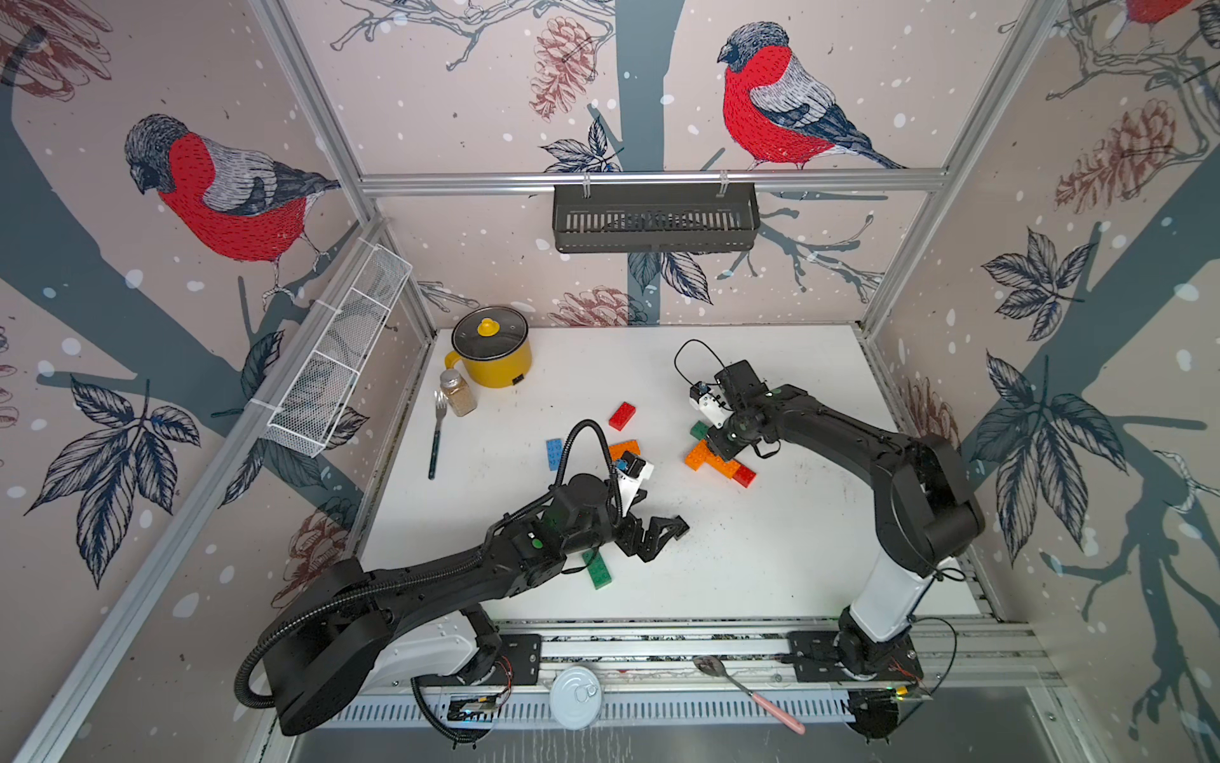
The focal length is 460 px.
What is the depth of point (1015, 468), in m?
0.785
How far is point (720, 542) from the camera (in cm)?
87.7
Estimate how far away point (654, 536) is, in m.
0.685
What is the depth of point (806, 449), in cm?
63.7
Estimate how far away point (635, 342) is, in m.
1.253
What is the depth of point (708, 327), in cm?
125.7
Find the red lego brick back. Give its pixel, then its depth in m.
(623, 415), 1.034 m
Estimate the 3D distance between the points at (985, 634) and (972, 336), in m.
0.523
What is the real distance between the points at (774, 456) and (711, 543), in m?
0.226
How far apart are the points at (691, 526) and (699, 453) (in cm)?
14.8
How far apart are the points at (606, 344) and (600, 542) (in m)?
0.654
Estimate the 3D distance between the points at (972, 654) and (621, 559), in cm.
59.9
